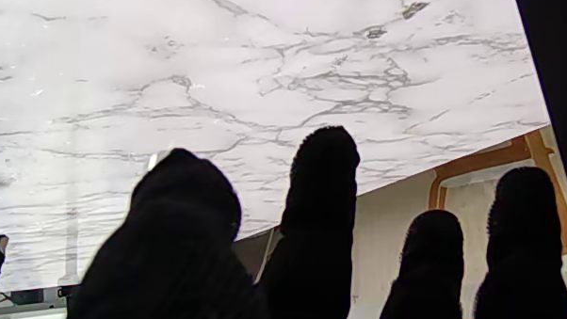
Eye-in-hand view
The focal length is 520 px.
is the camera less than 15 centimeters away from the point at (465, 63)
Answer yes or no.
No.
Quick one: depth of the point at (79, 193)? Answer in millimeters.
455 millimeters.
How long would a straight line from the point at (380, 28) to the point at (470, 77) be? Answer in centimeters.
10.1 centimeters.
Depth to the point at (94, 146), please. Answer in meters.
0.352 meters.
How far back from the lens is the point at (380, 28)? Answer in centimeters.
24.2 centimeters.
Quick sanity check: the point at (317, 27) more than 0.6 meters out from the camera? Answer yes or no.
No.
